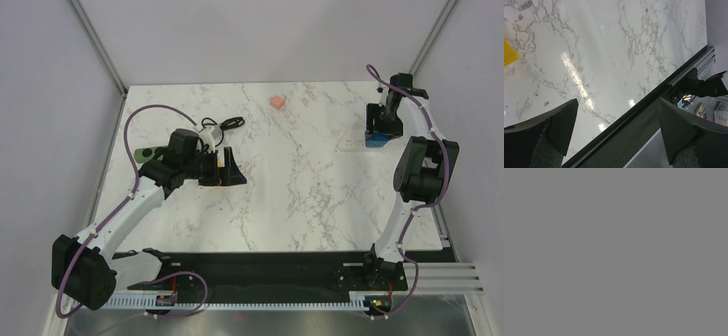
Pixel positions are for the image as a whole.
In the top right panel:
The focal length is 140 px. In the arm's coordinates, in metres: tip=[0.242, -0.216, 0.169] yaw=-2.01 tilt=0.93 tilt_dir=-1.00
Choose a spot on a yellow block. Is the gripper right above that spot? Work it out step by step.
Yellow block: at (509, 52)
Where the gripper would land: (571, 85)
Offset right in the image ~ -0.093 m
Offset up in the image ~ 0.055 m
Image right, in the arm's axes = (cos(yaw), sin(yaw)) = (cos(-2.01), sin(-2.01)) = (-0.425, -0.905)
Image up, in the arm's axes = (-sin(yaw), cos(yaw)) = (0.905, -0.425)
Move = offset right * image right + offset up * image up = -0.093 * (-0.425, -0.905) + 0.055 * (0.905, -0.425) = (0.089, 0.061) m
New position = tip + move = (0.242, -0.216) + (0.089, 0.061) = (0.331, -0.155) m
Length of the move = sqrt(0.089**2 + 0.061**2) = 0.108 m
Lined up (within 0.02 m)? 0.108 >= 0.02, so no
